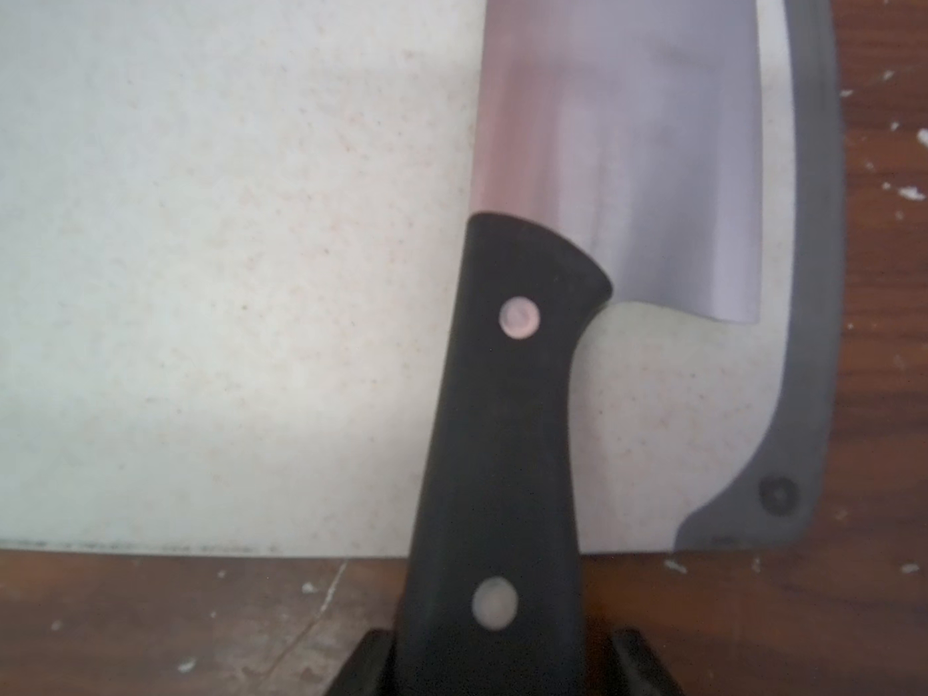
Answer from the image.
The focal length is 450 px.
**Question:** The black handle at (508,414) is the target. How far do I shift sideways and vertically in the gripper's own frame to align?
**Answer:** Right by 0.4 centimeters and up by 4.3 centimeters

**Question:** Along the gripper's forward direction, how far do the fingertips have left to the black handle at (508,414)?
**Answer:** 1.5 centimeters

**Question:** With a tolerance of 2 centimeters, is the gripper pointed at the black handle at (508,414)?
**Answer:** No

